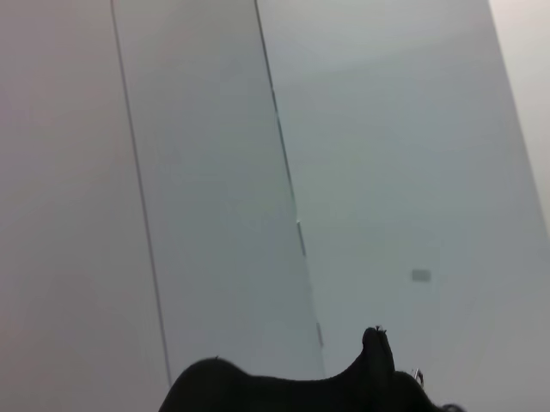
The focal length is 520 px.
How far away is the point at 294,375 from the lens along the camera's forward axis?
2.867 feet

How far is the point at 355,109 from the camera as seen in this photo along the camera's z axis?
962 millimetres

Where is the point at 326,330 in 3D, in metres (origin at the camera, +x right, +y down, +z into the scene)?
(0.104, 0.226, 0.965)

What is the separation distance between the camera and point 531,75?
4.364ft

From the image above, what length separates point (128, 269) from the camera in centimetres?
60.0

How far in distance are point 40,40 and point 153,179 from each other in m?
0.201

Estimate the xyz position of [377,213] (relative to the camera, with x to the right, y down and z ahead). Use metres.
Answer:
(0.193, 0.008, 0.936)

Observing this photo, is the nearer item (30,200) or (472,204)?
(30,200)

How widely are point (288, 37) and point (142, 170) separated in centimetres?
50.1

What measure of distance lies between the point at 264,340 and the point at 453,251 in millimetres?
350

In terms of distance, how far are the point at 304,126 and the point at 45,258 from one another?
60.1 centimetres

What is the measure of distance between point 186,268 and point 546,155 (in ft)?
3.697

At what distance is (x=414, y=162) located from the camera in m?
0.914

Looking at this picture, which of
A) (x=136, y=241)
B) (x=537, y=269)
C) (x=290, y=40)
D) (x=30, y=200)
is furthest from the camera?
(x=290, y=40)

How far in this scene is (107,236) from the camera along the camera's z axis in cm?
58.4

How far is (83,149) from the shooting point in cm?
58.1

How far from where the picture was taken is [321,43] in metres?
0.990

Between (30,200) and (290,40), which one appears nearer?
(30,200)

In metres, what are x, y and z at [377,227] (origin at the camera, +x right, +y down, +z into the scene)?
(0.193, 0.033, 0.935)

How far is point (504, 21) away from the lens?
1273 millimetres

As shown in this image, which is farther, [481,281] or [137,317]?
[481,281]

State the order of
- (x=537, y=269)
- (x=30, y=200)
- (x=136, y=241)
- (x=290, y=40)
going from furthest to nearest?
(x=290, y=40)
(x=537, y=269)
(x=136, y=241)
(x=30, y=200)

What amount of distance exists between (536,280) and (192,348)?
549 millimetres
